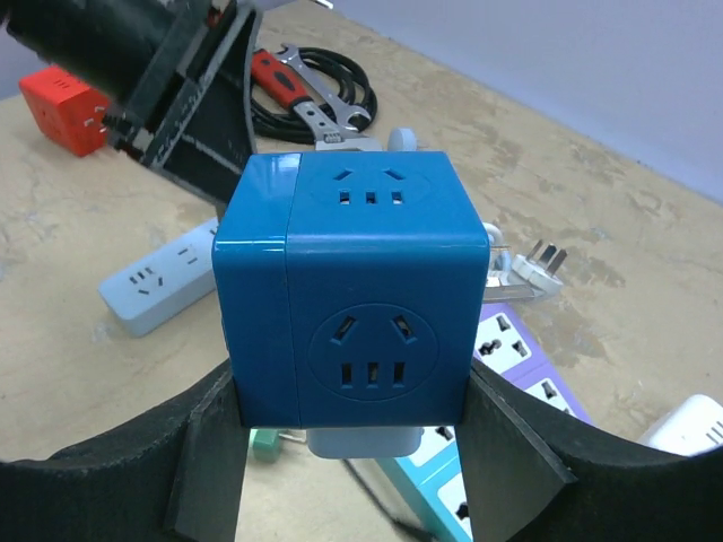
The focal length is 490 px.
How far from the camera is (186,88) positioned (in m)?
0.227

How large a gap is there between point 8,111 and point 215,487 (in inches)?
22.60

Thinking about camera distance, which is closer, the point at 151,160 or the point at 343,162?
the point at 343,162

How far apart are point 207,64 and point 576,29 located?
19.11 inches

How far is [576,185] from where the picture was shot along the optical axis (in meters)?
0.512

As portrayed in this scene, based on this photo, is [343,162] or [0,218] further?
[0,218]

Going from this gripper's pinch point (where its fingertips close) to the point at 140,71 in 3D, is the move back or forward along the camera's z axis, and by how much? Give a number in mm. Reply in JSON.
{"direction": "forward", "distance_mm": 78}

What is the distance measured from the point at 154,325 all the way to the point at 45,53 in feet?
0.631

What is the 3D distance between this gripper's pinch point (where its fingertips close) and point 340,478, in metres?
0.185

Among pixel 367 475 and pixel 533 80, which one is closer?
pixel 367 475

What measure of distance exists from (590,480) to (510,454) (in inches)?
1.23

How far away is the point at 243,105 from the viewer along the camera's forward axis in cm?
25.1

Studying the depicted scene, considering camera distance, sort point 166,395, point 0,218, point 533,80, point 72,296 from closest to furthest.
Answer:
point 166,395 < point 72,296 < point 0,218 < point 533,80

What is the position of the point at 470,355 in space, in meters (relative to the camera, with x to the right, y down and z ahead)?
(0.026, 0.020, 0.115)

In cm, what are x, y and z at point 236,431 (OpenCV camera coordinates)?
(-3.1, 4.0, 12.0)

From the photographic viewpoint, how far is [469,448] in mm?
124

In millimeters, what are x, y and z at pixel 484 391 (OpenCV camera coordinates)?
(27, 27, 109)

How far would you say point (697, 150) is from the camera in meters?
0.536

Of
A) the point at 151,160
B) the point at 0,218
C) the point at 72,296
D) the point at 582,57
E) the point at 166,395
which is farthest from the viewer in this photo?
the point at 582,57

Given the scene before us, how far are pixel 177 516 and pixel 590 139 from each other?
1.995 ft

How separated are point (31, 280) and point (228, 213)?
35.0 cm

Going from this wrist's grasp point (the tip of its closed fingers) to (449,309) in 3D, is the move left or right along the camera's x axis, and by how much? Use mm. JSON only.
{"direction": "right", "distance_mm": 21}

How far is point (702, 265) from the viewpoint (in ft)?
1.483

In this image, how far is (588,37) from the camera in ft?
1.806

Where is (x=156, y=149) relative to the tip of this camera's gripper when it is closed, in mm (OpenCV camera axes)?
(-97, -87, 89)

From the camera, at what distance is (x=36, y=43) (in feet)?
0.714

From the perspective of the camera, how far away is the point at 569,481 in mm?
66
